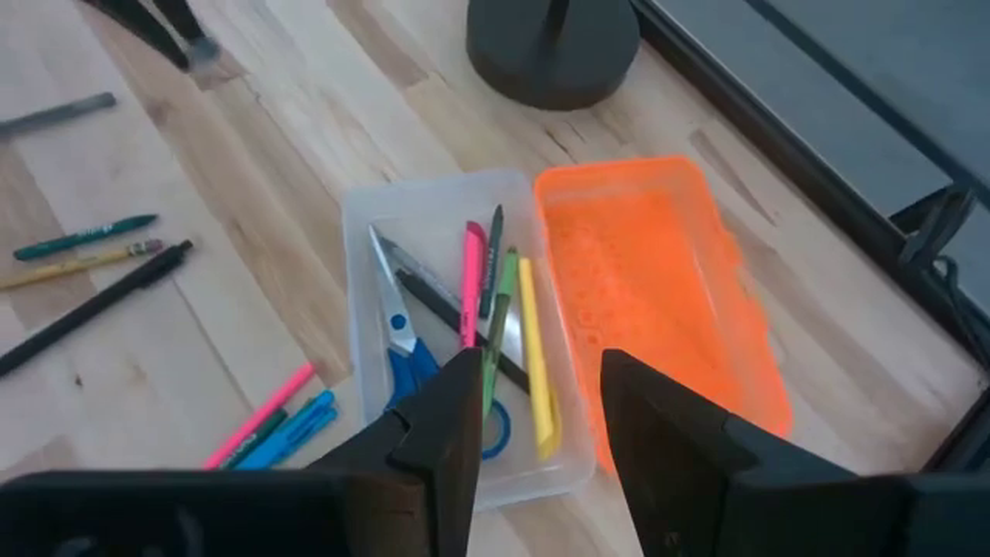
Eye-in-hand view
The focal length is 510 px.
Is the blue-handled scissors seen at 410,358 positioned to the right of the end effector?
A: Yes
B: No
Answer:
B
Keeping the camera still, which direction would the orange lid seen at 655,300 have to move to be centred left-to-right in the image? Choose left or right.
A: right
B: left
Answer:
B
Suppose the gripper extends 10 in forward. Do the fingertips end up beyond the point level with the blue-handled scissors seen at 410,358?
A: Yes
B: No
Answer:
A
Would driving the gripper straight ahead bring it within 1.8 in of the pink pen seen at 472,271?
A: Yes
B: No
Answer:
B
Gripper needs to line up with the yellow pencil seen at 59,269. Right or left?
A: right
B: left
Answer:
B
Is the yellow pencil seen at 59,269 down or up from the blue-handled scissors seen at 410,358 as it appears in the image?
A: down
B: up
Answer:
B
